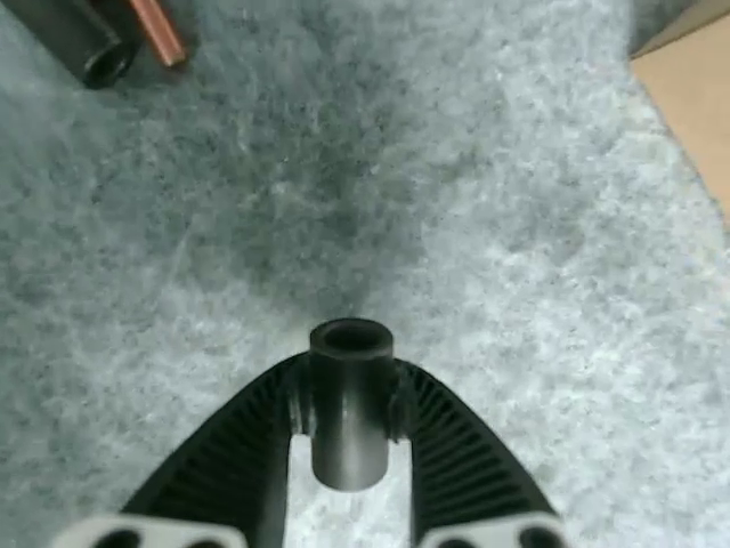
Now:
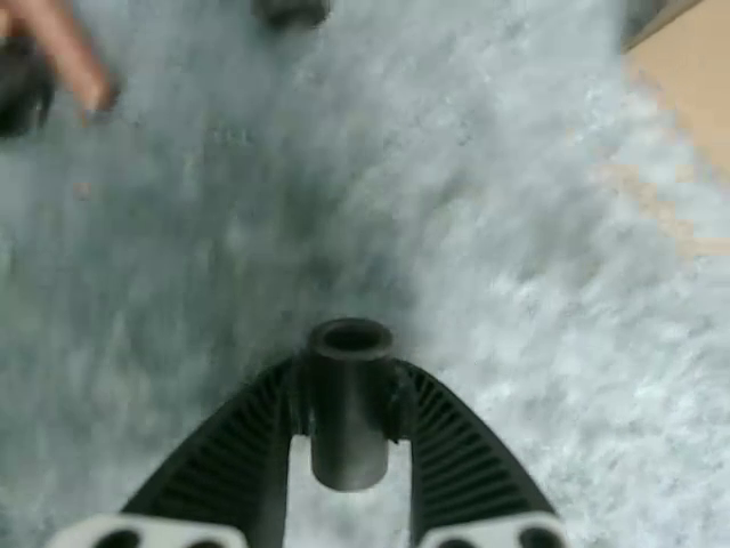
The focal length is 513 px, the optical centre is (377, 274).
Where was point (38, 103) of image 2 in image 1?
[122, 63]
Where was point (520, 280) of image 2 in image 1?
[510, 250]
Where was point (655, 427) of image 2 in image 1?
[610, 388]
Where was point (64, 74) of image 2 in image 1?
[147, 38]
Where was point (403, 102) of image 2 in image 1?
[425, 88]
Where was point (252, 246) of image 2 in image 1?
[286, 200]
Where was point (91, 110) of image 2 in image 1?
[166, 70]
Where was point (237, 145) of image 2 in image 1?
[282, 114]
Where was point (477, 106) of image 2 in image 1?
[489, 97]
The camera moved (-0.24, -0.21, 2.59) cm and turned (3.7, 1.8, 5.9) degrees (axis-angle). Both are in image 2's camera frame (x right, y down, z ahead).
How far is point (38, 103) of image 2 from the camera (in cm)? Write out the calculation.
Same point in image 1: (122, 63)
Lens distortion: small
With the camera's turn undone = (122, 63) rotated by (-3.7, -1.8, -5.9) degrees = (89, 125)
Shift in x = 89 − 38 = 51 px
Pixels from centre = 89 − 377 = -288 px
Depth = (focal length × move right − pixels from centre × move ahead) / shift = (513 × (-0.24) − (-288) × 2.59) / 51 = (-123.12 − (-745.92)) / 51 = 622.8 / 51 = 12.2 cm
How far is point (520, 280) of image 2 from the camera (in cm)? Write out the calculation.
Same point in image 1: (510, 250)
Lens distortion: small
With the camera's turn undone = (510, 250) rotated by (-3.7, -1.8, -5.9) degrees = (491, 271)
Shift in x = 491 − 520 = -29 px
Pixels from centre = 491 − 377 = 114 px
Depth = (focal length × move right − pixels from centre × move ahead) / shift = (513 × (-0.24) − 114 × 2.59) / (-29) = (-123.12 − 295.26) / (-29) = -418.38 / (-29) = 14.4 cm
